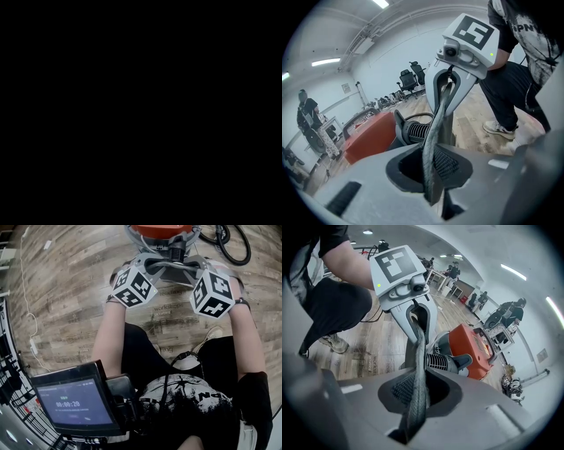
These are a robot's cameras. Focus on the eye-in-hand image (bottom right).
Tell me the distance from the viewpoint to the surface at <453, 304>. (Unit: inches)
That's 91.3 in.

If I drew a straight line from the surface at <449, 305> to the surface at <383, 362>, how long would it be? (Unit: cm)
Straight line: 221.1 cm.

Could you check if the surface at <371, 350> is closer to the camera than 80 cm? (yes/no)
yes

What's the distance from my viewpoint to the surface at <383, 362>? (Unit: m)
Depth: 0.408 m.

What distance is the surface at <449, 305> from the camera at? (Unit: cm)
It's about 192.1 cm away.

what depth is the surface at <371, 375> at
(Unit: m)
Somewhere near 0.326 m.

